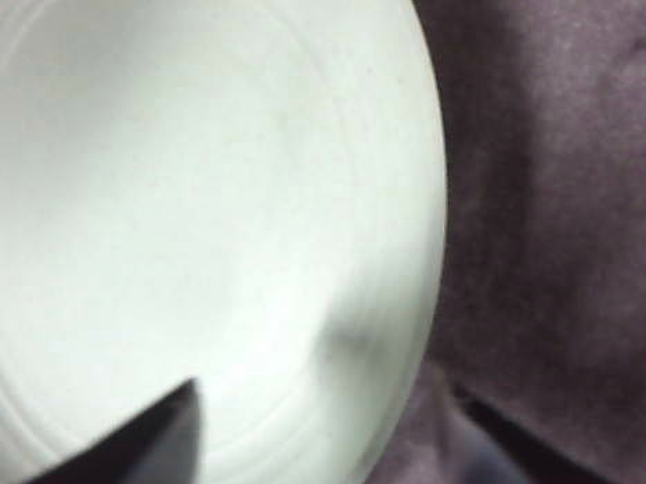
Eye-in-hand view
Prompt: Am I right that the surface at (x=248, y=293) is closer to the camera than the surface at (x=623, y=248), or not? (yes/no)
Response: No

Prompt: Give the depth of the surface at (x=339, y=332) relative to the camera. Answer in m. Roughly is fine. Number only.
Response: 0.14

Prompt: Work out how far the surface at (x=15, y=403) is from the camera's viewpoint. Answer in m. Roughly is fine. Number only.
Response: 0.19

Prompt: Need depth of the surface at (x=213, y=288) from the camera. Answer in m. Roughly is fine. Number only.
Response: 0.16

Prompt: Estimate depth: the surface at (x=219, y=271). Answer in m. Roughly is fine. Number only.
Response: 0.16

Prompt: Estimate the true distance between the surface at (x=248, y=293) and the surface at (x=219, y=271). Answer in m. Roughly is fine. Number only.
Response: 0.01

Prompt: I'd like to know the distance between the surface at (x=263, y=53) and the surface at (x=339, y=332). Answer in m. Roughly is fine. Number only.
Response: 0.07

